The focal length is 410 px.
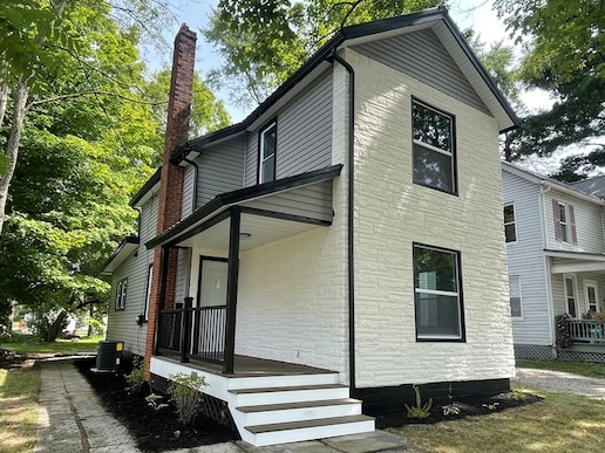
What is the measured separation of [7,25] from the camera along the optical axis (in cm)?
171

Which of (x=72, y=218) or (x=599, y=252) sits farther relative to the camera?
(x=599, y=252)

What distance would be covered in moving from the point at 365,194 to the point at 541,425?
14.5ft

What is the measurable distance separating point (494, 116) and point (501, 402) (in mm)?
6361

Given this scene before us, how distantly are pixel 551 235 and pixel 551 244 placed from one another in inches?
13.6

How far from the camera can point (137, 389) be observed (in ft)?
27.8

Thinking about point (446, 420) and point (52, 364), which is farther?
point (52, 364)

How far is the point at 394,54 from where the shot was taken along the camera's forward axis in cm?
810

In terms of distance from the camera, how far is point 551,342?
14.8 metres

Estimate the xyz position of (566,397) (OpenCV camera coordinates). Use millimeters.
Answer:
(5335, 3464, 8228)

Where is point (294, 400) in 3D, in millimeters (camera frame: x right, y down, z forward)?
(-108, 2414, 5543)

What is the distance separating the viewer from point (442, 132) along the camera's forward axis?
8.84 metres

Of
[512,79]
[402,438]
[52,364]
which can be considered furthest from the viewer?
[512,79]

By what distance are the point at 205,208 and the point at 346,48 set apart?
3.78 m

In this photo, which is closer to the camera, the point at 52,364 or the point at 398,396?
the point at 398,396

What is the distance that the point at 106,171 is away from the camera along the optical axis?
564 inches

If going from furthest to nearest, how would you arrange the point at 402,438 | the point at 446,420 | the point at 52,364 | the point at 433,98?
the point at 52,364
the point at 433,98
the point at 446,420
the point at 402,438

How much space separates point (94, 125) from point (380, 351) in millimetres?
13896

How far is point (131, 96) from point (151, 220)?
6.70 m

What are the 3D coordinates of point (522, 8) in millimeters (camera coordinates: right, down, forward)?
(4205, -4165, 8171)

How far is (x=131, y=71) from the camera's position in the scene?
15.6m

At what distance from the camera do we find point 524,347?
15.5 metres

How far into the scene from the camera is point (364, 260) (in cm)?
667
